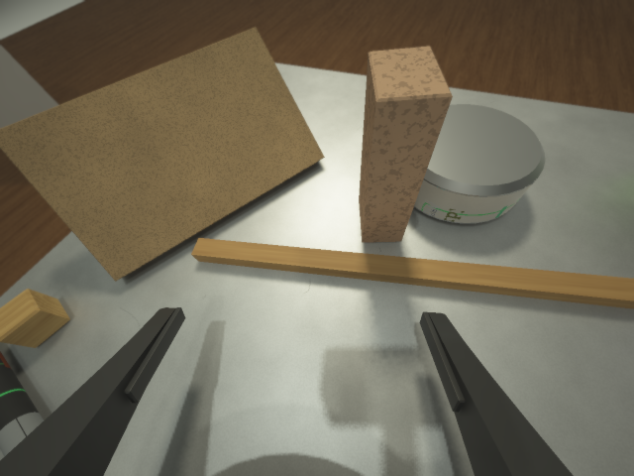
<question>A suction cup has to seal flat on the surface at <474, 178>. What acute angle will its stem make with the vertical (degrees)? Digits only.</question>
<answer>0</answer>
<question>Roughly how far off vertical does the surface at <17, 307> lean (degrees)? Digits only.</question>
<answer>90</answer>
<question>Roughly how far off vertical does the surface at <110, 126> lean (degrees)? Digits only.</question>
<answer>46</answer>
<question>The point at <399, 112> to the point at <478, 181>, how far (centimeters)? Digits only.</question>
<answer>8.1</answer>
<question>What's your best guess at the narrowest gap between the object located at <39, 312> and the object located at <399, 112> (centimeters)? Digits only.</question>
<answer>18.8</answer>
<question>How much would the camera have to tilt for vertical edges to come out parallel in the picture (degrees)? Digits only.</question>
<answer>58</answer>
